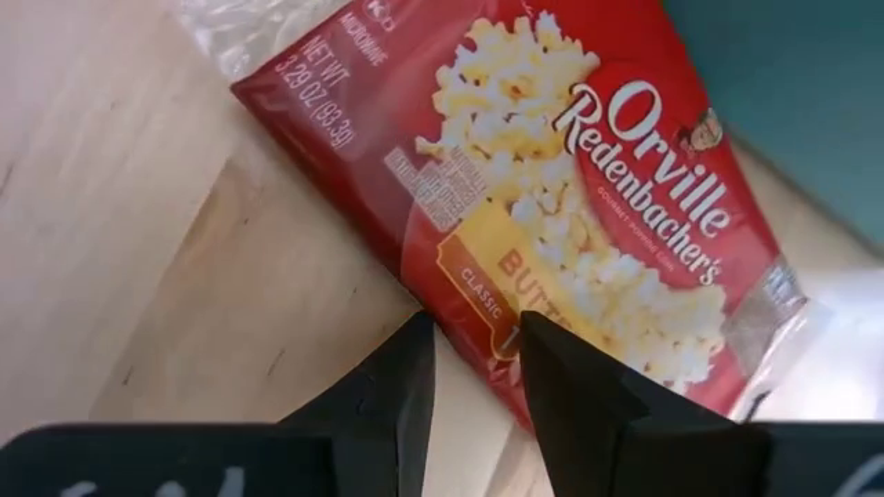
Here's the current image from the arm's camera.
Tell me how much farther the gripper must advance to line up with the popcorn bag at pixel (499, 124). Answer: Approx. 0.2 in.
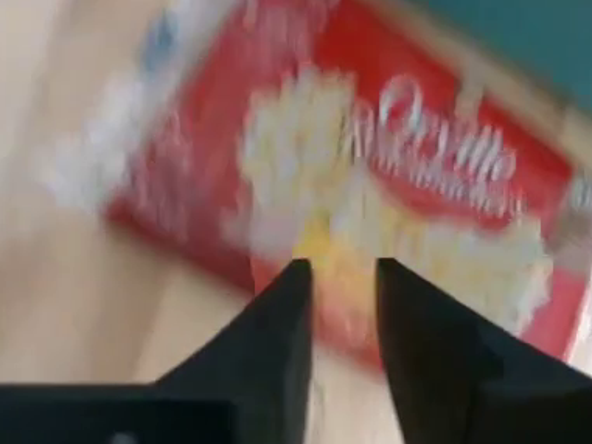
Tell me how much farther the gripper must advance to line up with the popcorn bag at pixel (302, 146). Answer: Approx. 2.0 in.
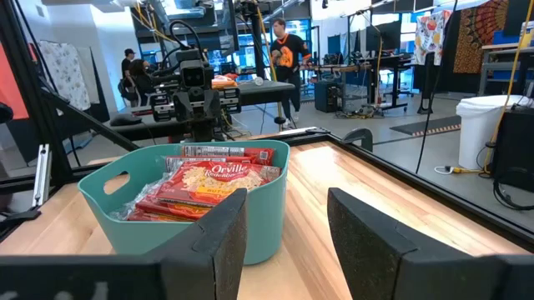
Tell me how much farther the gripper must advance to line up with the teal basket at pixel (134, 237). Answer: Approx. 7.2 in.
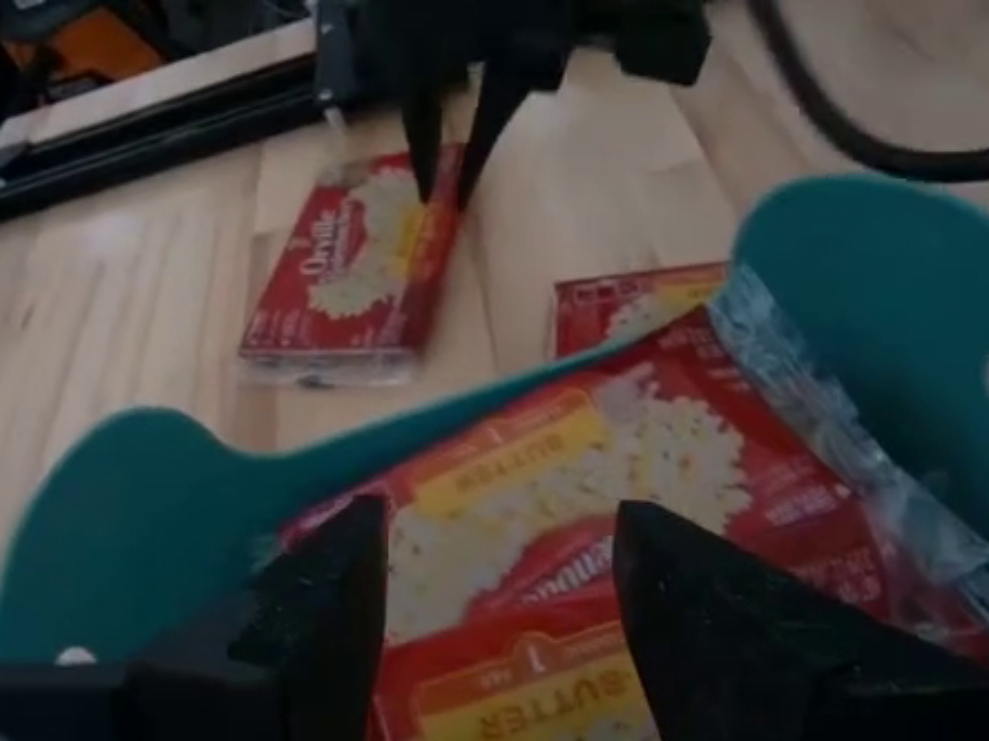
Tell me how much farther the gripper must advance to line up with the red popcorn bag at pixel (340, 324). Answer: Approx. 10.7 in.
